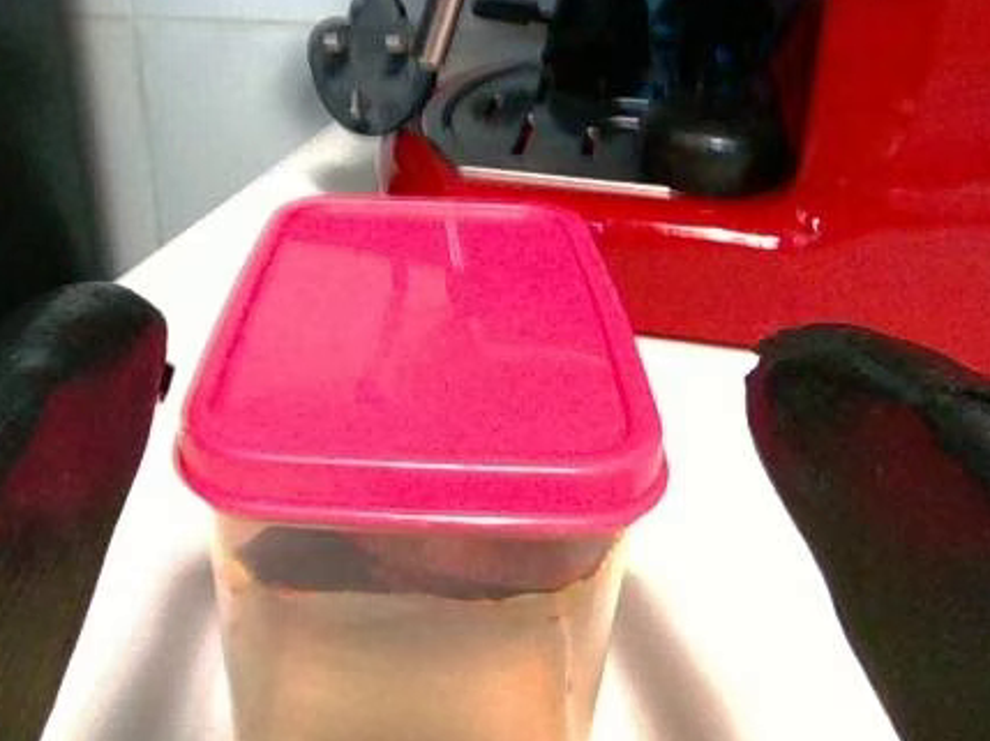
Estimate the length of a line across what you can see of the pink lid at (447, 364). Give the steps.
Real span ≈ 6.1 cm
Edges: (204, 358), (640, 369)
Apparent span = √((640 − 204)² + (369 − 358)²) = 436 px
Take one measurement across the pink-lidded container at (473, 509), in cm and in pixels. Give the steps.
Real span ≈ 5.2 cm
Edges: (201, 495), (636, 518)
Apparent span = √((636 − 201)² + (518 − 495)²) = 436 px
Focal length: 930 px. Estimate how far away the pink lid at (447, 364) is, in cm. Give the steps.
Distance from the camera = focal length × real span ÷ apparent span = 930 × 6.1 ÷ 436 = 13.0 cm
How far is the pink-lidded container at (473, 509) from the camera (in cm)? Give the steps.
Distance from the camera = focal length × real span ÷ apparent span = 930 × 5.2 ÷ 436 = 11.1 cm
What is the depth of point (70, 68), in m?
0.510
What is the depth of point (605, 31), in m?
0.412
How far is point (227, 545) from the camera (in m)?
0.121
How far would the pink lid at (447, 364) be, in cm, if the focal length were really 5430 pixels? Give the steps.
Distance from the camera = focal length × real span ÷ apparent span = 5430 × 6.1 ÷ 436 = 76.0 cm
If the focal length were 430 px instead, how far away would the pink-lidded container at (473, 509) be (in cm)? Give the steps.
Distance from the camera = focal length × real span ÷ apparent span = 430 × 5.2 ÷ 436 = 5.1 cm
